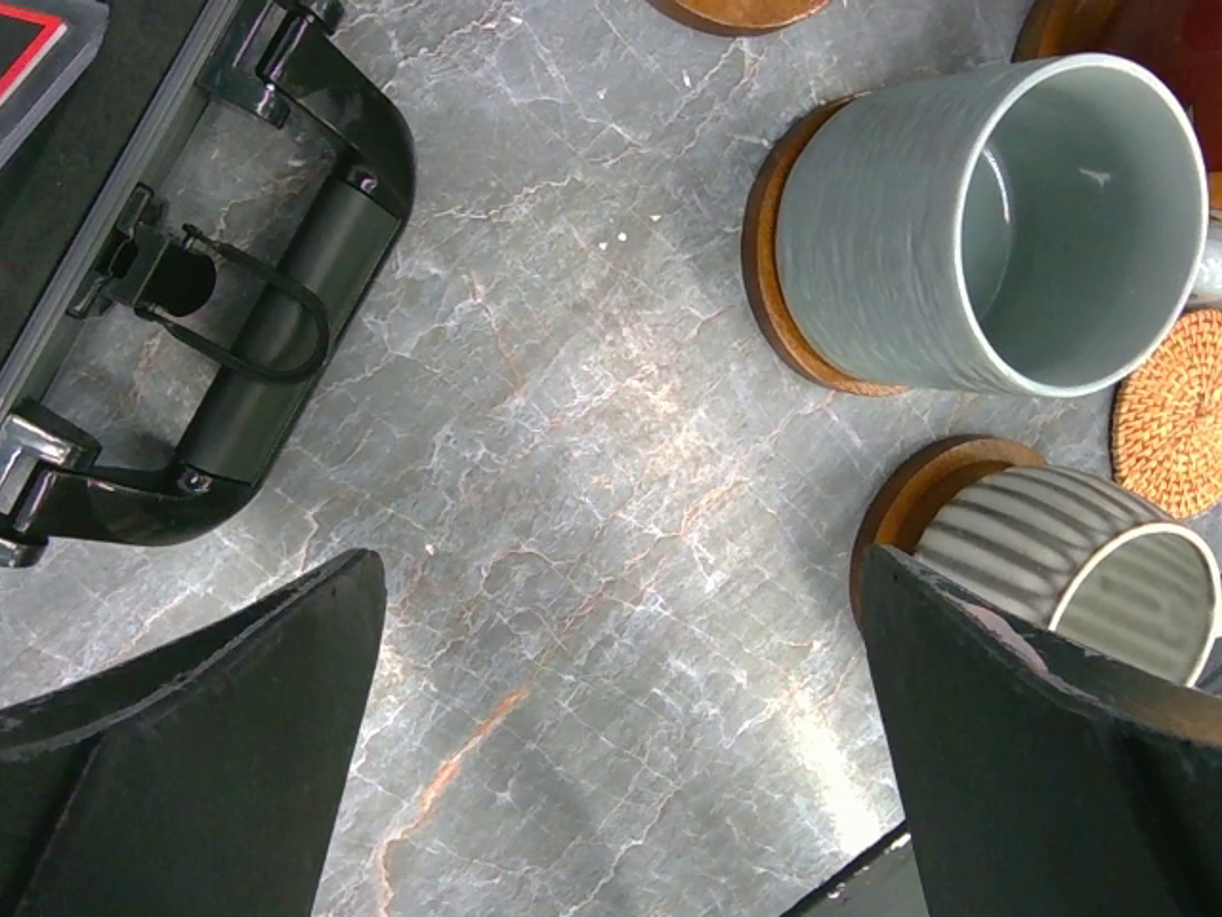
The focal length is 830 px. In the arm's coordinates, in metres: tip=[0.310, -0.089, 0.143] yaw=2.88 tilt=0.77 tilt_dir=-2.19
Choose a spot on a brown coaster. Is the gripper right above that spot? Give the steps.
Brown coaster: at (961, 459)
Where the gripper would land: (489, 451)
Gap right in the picture ≈ 0.189 m
Gap up in the picture ≈ -0.015 m
Picture right, in the arm's axes = (cos(yaw), sin(yaw)) = (cos(2.88), sin(2.88)) = (-0.966, 0.259)
Picture up, in the arm's axes = (-sin(yaw), cos(yaw)) = (-0.259, -0.966)
Move = gap right × picture right + gap up × picture up = 0.189 × (-0.966, 0.259) + (-0.015) × (-0.259, -0.966) = (-0.179, 0.063) m
New position = tip + move = (0.310, -0.089) + (-0.179, 0.063) = (0.131, -0.026) m
Distance to move = √((-0.179)² + 0.063²) = 0.190 m
Lined up (within 0.02 m)? 0.190 ≥ 0.02, so no
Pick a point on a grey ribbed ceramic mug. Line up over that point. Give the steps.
Grey ribbed ceramic mug: at (1051, 543)
Where the gripper would land: (489, 451)
Gap right in the picture ≈ 0.175 m
Gap up in the picture ≈ -0.033 m
Picture right, in the arm's axes = (cos(yaw), sin(yaw)) = (cos(2.88), sin(2.88)) = (-0.966, 0.259)
Picture up, in the arm's axes = (-sin(yaw), cos(yaw)) = (-0.259, -0.966)
Move = gap right × picture right + gap up × picture up = 0.175 × (-0.966, 0.259) + (-0.033) × (-0.259, -0.966) = (-0.161, 0.077) m
New position = tip + move = (0.310, -0.089) + (-0.161, 0.077) = (0.149, -0.012) m
Distance to move = √((-0.161)² + 0.077²) = 0.178 m
Lined up before the move (within 0.02 m)? 0.178 ≥ 0.02, so no
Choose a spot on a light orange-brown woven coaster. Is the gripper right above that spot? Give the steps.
Light orange-brown woven coaster: at (1190, 402)
Where the gripper would land: (489, 451)
Gap right in the picture ≈ 0.325 m
Gap up in the picture ≈ 0.002 m
Picture right, in the arm's axes = (cos(yaw), sin(yaw)) = (cos(2.88), sin(2.88)) = (-0.966, 0.259)
Picture up, in the arm's axes = (-sin(yaw), cos(yaw)) = (-0.259, -0.966)
Move = gap right × picture right + gap up × picture up = 0.325 × (-0.966, 0.259) + 0.002 × (-0.259, -0.966) = (-0.314, 0.082) m
New position = tip + move = (0.310, -0.089) + (-0.314, 0.082) = (-0.004, -0.007) m
Distance to move = √((-0.314)² + 0.082²) = 0.325 m
Lined up (within 0.02 m)? 0.325 ≥ 0.02, so no
